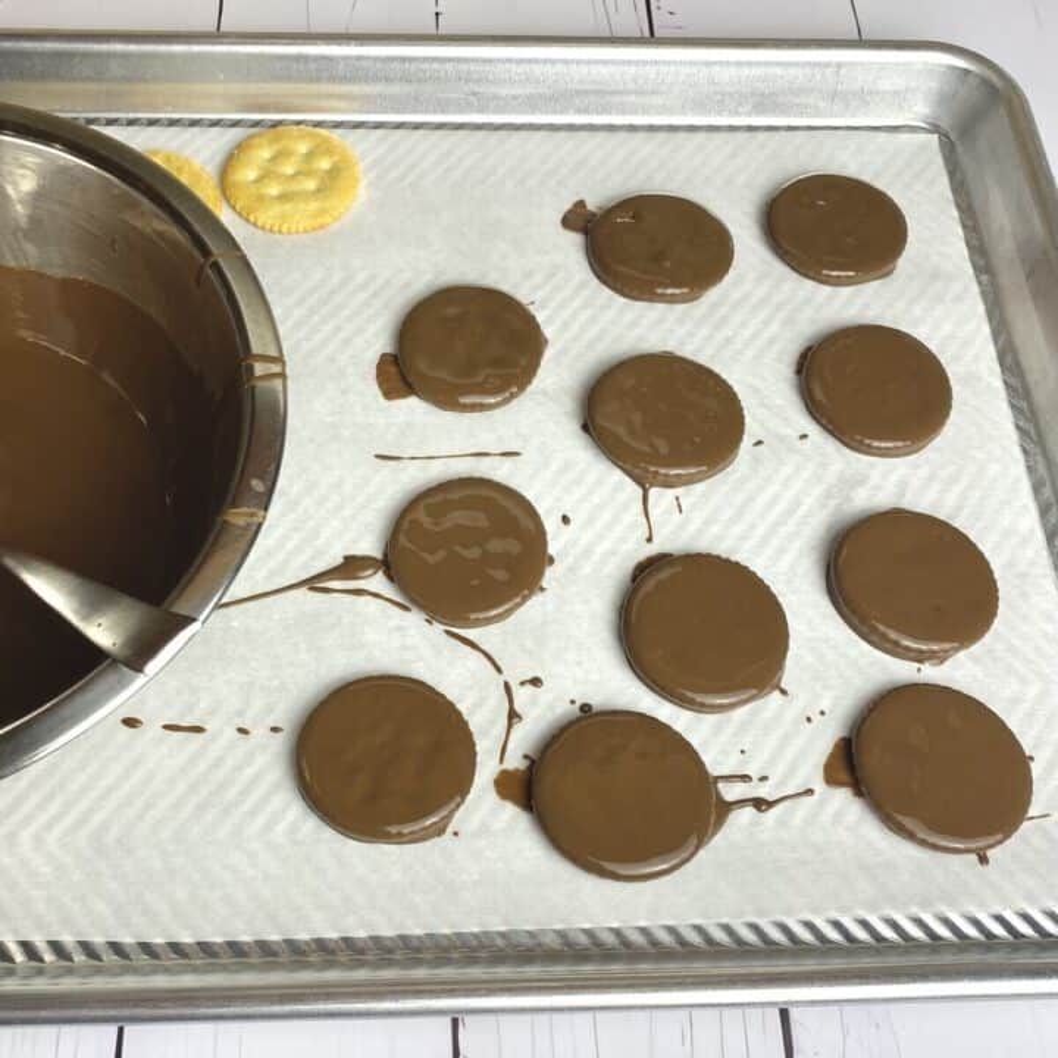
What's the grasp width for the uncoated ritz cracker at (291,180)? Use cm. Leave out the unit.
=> 4.7
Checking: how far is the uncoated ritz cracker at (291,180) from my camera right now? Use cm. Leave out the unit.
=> 59.8
